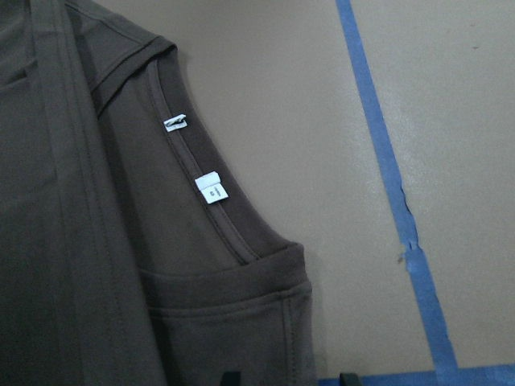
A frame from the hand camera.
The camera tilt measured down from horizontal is 62°.
